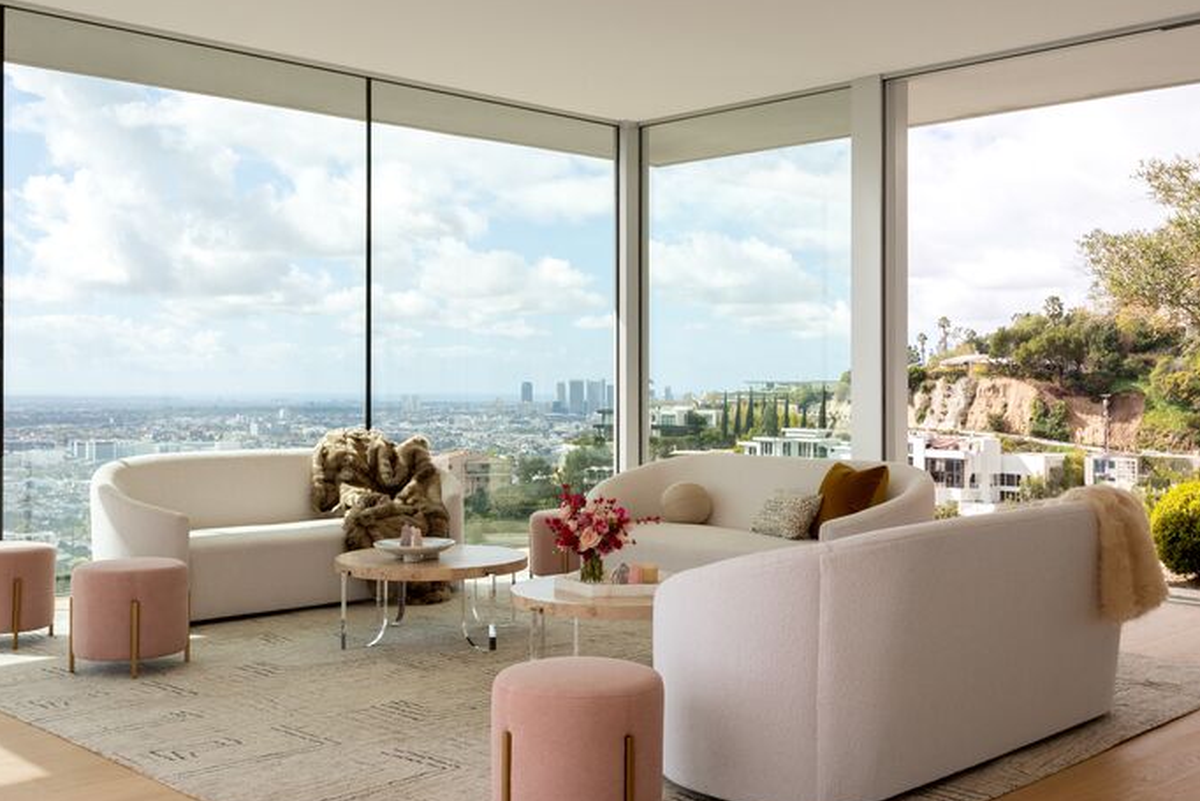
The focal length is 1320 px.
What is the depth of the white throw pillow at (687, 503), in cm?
751.2
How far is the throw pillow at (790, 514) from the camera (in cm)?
682.8
